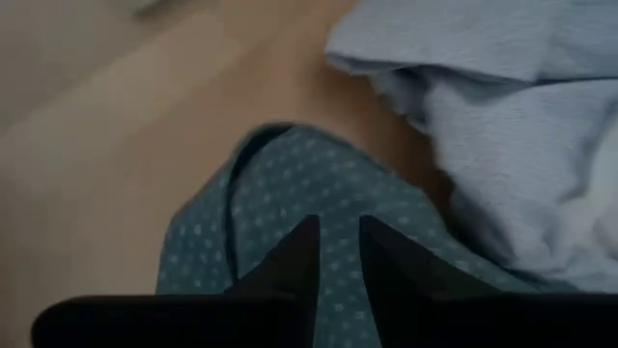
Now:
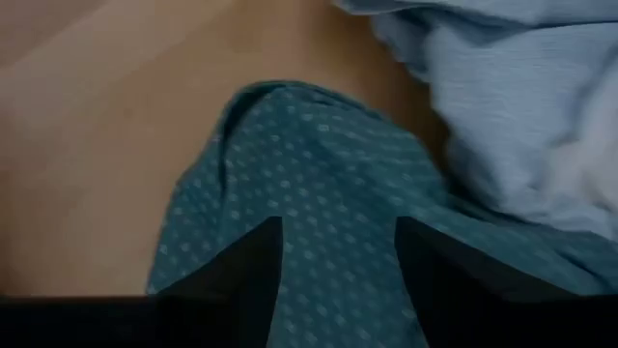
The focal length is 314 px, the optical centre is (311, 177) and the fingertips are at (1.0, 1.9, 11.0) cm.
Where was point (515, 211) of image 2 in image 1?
[527, 267]
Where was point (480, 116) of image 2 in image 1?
[486, 173]
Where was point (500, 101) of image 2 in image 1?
[505, 157]
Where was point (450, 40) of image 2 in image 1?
[449, 98]
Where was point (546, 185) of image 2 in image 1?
[558, 239]
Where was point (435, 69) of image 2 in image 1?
[436, 126]
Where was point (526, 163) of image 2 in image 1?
[536, 220]
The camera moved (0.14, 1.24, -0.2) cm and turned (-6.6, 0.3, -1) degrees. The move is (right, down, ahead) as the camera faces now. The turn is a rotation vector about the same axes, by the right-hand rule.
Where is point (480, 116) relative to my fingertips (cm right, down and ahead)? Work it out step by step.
Match in image 1: (486, 173)
Lens distortion: small
Corrected for the turn = (486, 173) rotated by (6.6, -0.3, 1) degrees = (486, 140)
Disparity in y = 140 − 116 = 24 px
Pixels from centre = 140 − 177 = -37 px
Depth = (focal length × move down − pixels from centre × move ahead) ÷ disparity = (314 × 1.24 − (-37) × (-0.2)) ÷ 24 = (389.36 − 7.4) ÷ 24 = 381.96 ÷ 24 = 15.9 cm
Right of the camera = (x − centre x) × depth ÷ focal length = (480 − 311) × 15.9 ÷ 314 = 8.6 cm
Down from the camera = (y − centre y) × depth ÷ focal length = (116 − 177) × 15.9 ÷ 314 = -3.1 cm
From the fingertips = (right, down, depth) − fingertips = (8.6, -3.1, 15.9) − (1.0, 1.9, 11.0) = (7.6, -5.0, 4.9) cm
Would the fingertips close on that exact spot? no
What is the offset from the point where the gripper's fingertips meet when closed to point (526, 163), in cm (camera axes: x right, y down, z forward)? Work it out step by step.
Match in image 1: (536, 220)
Lens distortion: small
Corrected for the turn = (536, 220) rotated by (6.6, -0.3, 1) degrees = (531, 187)
Disparity in y = 187 − 163 = 24 px
Pixels from centre = 187 − 177 = 10 px
Depth = (focal length × move down − pixels from centre × move ahead) ÷ disparity = (314 × 1.24 − 10 × (-0.2)) ÷ 24 = (389.36 − (-2)) ÷ 24 = 391.36 ÷ 24 = 16.3 cm
Right of the camera = (x − centre x) × depth ÷ focal length = (526 − 311) × 16.3 ÷ 314 = 11.2 cm
Down from the camera = (y − centre y) × depth ÷ focal length = (163 − 177) × 16.3 ÷ 314 = -0.7 cm
From the fingertips = (right, down, depth) − fingertips = (11.2, -0.7, 16.3) − (1.0, 1.9, 11.0) = (10.2, -2.6, 5.3) cm
Would the fingertips close on that exact spot? no
